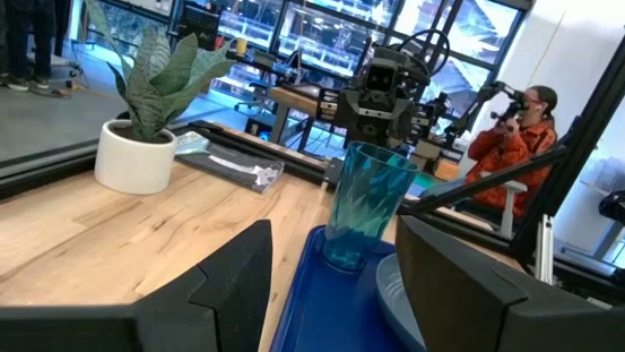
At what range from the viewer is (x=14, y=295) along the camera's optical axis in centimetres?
28.3

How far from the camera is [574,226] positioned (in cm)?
375.4

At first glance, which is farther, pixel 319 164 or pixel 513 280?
pixel 319 164

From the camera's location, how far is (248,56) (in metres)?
4.491

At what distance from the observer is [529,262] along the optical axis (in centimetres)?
73.5

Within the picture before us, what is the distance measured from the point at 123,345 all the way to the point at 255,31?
4.843m

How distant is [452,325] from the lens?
0.075 m

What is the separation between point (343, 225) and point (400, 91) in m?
0.269

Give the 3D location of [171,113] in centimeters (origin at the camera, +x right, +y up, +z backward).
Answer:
(-19.3, 8.5, -49.1)

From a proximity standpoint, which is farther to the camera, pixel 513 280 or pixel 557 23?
pixel 557 23

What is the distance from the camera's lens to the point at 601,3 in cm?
387.5

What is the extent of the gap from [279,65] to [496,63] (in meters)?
2.598

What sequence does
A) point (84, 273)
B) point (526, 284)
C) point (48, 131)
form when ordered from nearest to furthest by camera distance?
point (526, 284) → point (84, 273) → point (48, 131)

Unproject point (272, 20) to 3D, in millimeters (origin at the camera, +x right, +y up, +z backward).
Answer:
(-491, 1909, -4452)

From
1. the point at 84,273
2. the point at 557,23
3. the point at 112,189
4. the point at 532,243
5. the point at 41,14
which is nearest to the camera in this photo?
the point at 84,273

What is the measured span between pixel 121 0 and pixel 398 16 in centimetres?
341.9

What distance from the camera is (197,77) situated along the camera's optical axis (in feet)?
1.593

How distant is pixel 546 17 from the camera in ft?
13.329

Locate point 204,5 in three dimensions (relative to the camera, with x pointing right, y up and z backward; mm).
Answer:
(-1342, 2107, -4414)

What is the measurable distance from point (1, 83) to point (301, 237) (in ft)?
12.654

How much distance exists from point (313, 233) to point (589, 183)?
4.140 m

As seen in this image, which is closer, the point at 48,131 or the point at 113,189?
the point at 113,189

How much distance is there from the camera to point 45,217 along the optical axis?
14.90 inches
